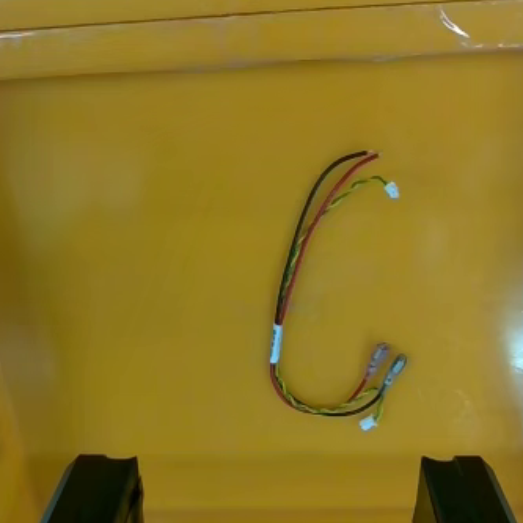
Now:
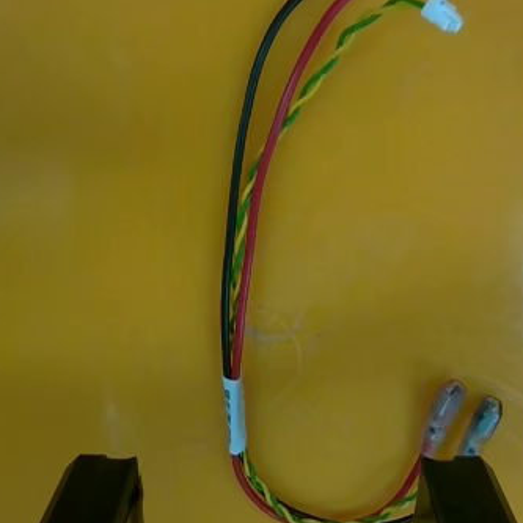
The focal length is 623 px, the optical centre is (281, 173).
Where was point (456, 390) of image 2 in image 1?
[385, 348]
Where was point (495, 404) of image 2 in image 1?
[403, 358]
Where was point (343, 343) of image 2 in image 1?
[333, 316]
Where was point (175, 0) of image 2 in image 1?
[284, 157]
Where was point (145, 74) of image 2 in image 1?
[265, 184]
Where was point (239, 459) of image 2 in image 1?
[273, 366]
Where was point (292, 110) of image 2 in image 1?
[327, 209]
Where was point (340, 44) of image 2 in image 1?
[352, 187]
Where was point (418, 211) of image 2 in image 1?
[377, 260]
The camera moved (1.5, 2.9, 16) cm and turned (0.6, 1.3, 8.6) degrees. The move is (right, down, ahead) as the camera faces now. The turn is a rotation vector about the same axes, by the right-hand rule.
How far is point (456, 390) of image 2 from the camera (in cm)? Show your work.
Match in image 1: (385, 348)
Lens distortion: small
Corrected for the turn = (385, 348) rotated by (-0.6, -1.3, -8.6) degrees = (396, 338)
Parallax in x = 396 − 456 = -60 px
Pixels from centre = 396 − 281 = 115 px
Depth = (focal length × move right − pixels from centre × move ahead) / parallax = (623 × 1.5 − 115 × 16) / (-60) = (934.5 − 1840) / (-60) = -905.5 / (-60) = 15.1 cm
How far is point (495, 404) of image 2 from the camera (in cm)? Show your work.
Match in image 1: (403, 358)
Lens distortion: small
Corrected for the turn = (403, 358) rotated by (-0.6, -1.3, -8.6) degrees = (415, 345)
Parallax in x = 415 − 495 = -80 px
Pixels from centre = 415 − 281 = 134 px
Depth = (focal length × move right − pixels from centre × move ahead) / parallax = (623 × 1.5 − 134 × 16) / (-80) = (934.5 − 2144) / (-80) = -1209.5 / (-80) = 15.1 cm
